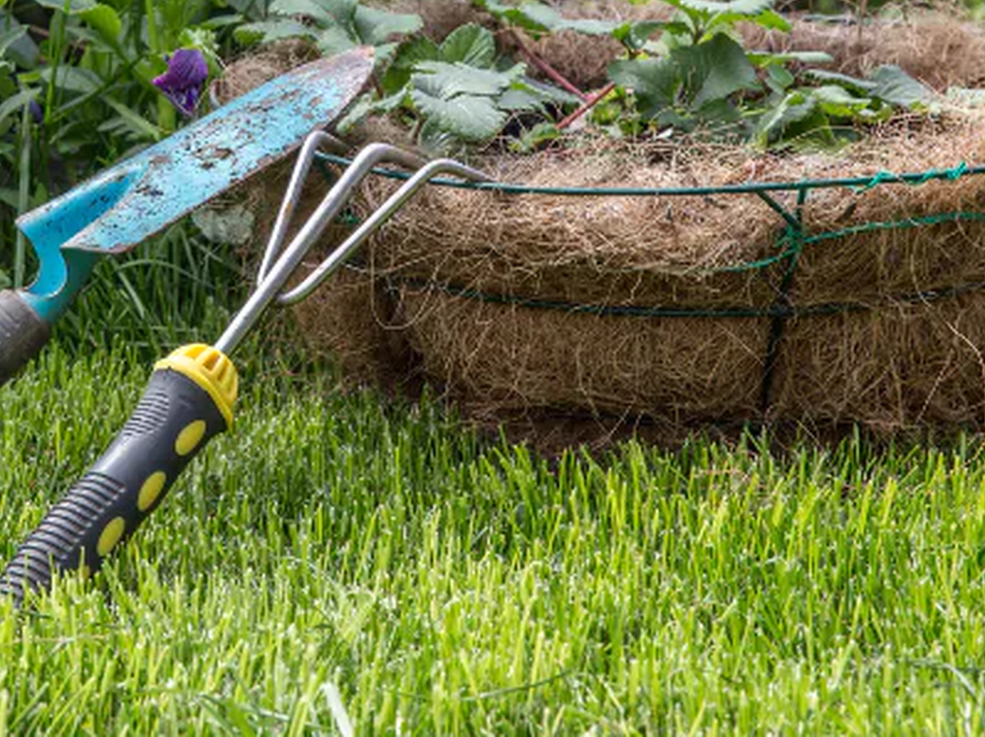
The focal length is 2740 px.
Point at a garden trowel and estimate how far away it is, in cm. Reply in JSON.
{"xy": [55, 285], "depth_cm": 102.4}
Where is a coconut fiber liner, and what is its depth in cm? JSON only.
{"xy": [748, 265], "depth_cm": 101.2}
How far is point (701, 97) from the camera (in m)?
1.134
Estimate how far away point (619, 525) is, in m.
0.996
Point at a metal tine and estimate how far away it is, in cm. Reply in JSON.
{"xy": [322, 221], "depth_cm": 96.4}
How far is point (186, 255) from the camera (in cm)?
127.1
